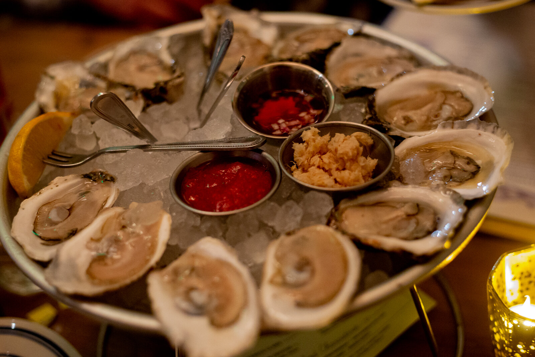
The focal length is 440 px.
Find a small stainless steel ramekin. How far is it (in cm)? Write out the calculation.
Pixel: (345, 129)
Endpoints: (279, 150), (394, 153)
Apparent span = √((394 − 279)² + (153 − 150)²) = 115 px
Actual span ≈ 6.9 cm
Distance from the camera = focal length × actual span / apparent span = 440 × 6.9 / 115 = 26.4 cm
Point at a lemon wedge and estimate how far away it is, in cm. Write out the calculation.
Pixel: (35, 149)
Endpoints: (13, 187), (57, 111)
Apparent span = √((57 − 13)² + (187 − 111)²) = 88 px
Actual span ≈ 5.5 cm
Distance from the camera = focal length × actual span / apparent span = 440 × 5.5 / 88 = 27.5 cm
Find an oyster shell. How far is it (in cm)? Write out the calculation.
Pixel: (402, 218)
Endpoints: (329, 219), (462, 217)
Apparent span = √((462 − 329)² + (219 − 217)²) = 133 px
Actual span ≈ 7.1 cm
Distance from the camera = focal length × actual span / apparent span = 440 × 7.1 / 133 = 23.5 cm
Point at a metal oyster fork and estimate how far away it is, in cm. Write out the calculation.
Pixel: (171, 146)
Endpoints: (42, 159), (264, 140)
Apparent span = √((264 − 42)² + (159 − 140)²) = 223 px
Actual span ≈ 14.0 cm
Distance from the camera = focal length × actual span / apparent span = 440 × 14.0 / 223 = 27.6 cm
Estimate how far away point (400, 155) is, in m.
0.265
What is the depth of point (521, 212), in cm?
33.9
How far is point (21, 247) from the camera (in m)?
0.233
